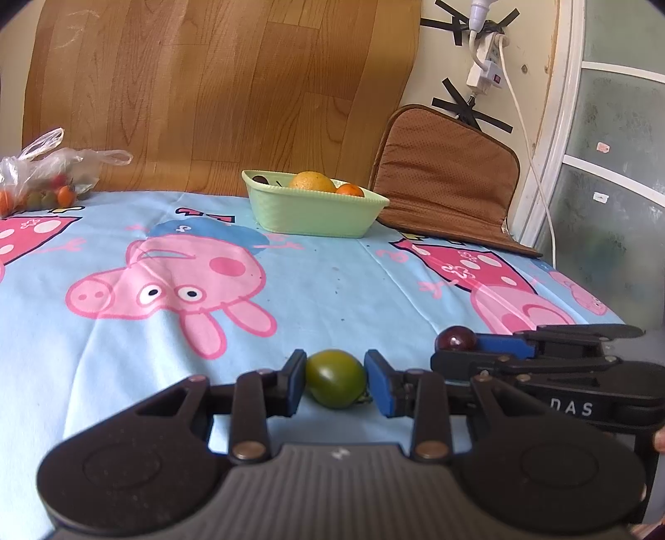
Judging by eye, the surface at (393, 57) is 43.3 cm from the camera.
From where the picture was taken, the surface at (125, 143) is about 41.1 cm away.
The surface at (301, 284) and the surface at (393, 57) are 46.0 cm apart.
As for the surface at (151, 340) and the surface at (393, 374), the farther away is the surface at (151, 340).
The camera's distance to the surface at (260, 342) comes out to 17.7 cm.
Between the surface at (260, 342) and the surface at (125, 143), the distance is 50.2 cm.
